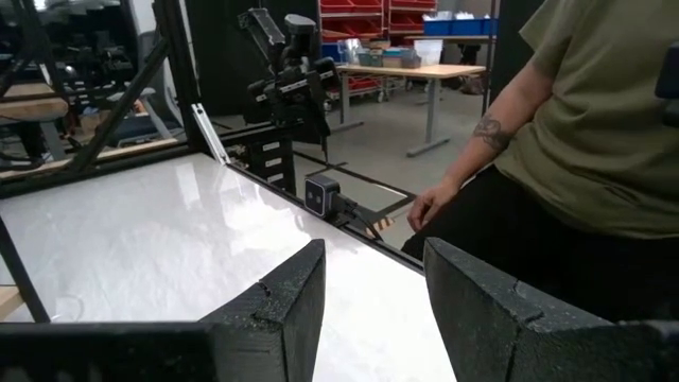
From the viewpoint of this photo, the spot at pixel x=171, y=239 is 413 millimeters away.
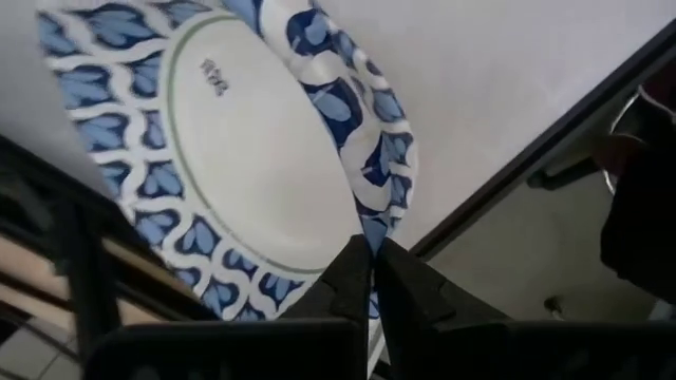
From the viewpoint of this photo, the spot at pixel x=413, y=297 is 67 millimeters away.
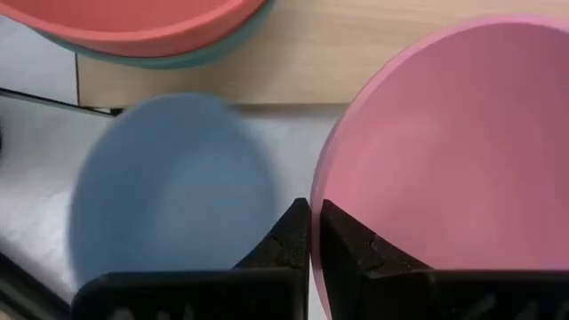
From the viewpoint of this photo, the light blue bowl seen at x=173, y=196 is 232 millimeters away.
